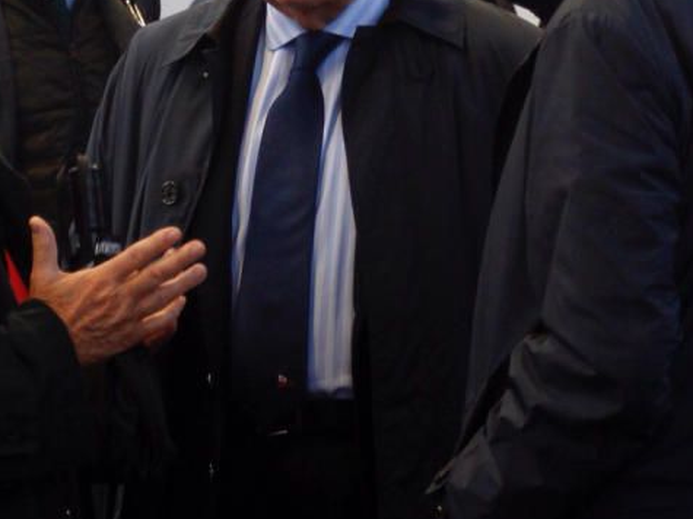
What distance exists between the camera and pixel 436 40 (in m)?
2.56

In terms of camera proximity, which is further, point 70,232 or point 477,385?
point 70,232

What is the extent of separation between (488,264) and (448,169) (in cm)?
52

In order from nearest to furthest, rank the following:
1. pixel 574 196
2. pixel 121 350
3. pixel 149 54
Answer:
1. pixel 574 196
2. pixel 121 350
3. pixel 149 54

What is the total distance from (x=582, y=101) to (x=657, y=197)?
0.13 m

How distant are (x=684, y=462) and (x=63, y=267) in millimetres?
1268

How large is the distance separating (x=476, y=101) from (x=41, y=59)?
136 cm

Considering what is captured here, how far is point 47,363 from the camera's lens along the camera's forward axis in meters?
2.11

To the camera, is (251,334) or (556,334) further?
(251,334)

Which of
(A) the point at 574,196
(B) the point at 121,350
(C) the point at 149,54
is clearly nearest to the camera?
(A) the point at 574,196

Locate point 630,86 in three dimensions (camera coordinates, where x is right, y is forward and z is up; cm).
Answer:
(30, 183, 18)

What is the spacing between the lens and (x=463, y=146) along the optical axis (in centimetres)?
250

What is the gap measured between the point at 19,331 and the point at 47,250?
0.56 ft

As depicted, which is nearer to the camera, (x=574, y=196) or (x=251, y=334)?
(x=574, y=196)

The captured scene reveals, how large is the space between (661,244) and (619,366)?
0.45 ft

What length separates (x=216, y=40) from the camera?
261 cm

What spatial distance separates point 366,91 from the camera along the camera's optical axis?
249 cm

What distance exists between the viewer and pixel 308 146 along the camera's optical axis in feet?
8.19

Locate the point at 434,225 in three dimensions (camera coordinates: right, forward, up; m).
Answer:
(0.12, 2.44, 0.05)

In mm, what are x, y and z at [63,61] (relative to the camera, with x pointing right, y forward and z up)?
(-605, 3627, 422)

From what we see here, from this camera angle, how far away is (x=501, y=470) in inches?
73.4

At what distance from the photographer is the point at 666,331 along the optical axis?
1.81 m

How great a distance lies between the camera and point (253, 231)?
2.48 metres
